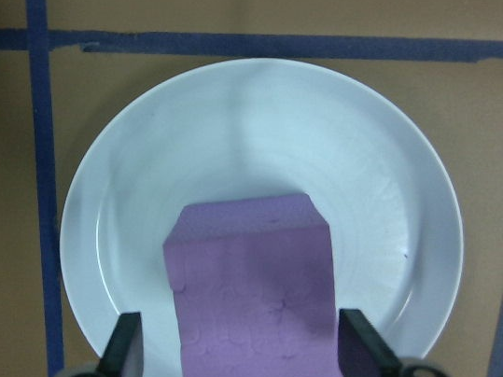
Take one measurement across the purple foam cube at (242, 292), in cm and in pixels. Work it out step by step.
Actual span ~ 5.8 cm
Edges: (173, 297), (333, 286)
Apparent span = sqrt((333 - 173)**2 + (297 - 286)**2) = 160 px
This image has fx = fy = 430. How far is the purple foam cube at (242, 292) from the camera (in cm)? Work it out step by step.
Depth = focal length * actual span / apparent span = 430 * 5.8 / 160 = 15.6 cm
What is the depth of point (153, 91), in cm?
19.1
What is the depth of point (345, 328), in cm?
14.2
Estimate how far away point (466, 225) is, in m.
0.21
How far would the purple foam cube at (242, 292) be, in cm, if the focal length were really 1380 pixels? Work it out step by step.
Depth = focal length * actual span / apparent span = 1380 * 5.8 / 160 = 50.0 cm
